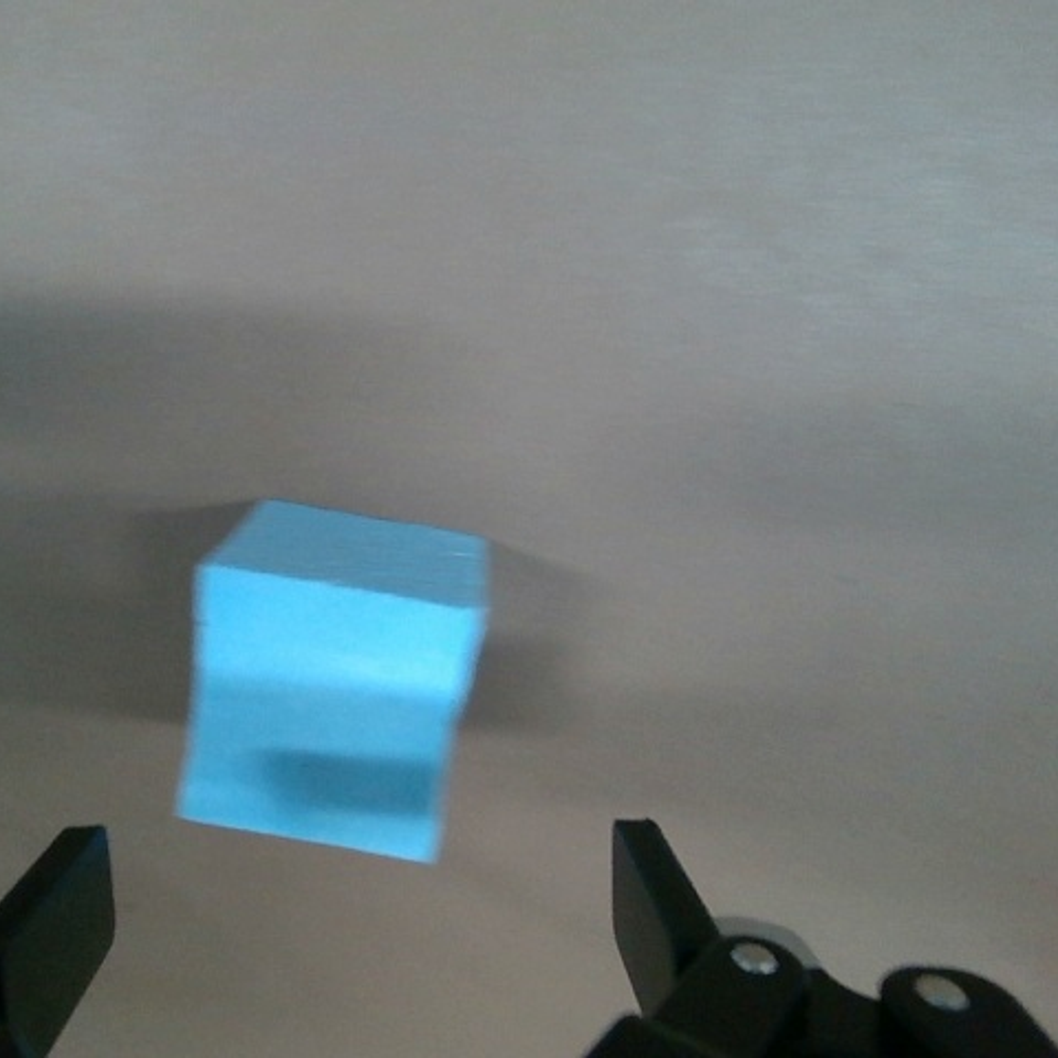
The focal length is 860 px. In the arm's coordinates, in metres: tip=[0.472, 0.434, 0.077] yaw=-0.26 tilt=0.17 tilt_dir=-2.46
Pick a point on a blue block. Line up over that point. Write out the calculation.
Blue block: at (338, 622)
Spot straight below the gripper: (376, 791)
Gap right in the image ≈ -0.007 m
Gap up in the image ≈ 0.038 m
Image right, in the arm's axes = (cos(yaw), sin(yaw)) = (cos(-0.26), sin(-0.26)) = (0.966, -0.257)
Image up, in the arm's axes = (-sin(yaw), cos(yaw)) = (0.257, 0.966)
Move = gap right * image right + gap up * image up = -0.007 * (0.966, -0.257) + 0.038 * (0.257, 0.966) = (0.003, 0.039) m
Target = tip + move = (0.472, 0.434) + (0.003, 0.039) = (0.475, 0.473) m
Distance to move = sqrt(0.003^2 + 0.039^2) = 0.039 m
Lined up already (within 0.02 m)? 0.039 >= 0.02, so no
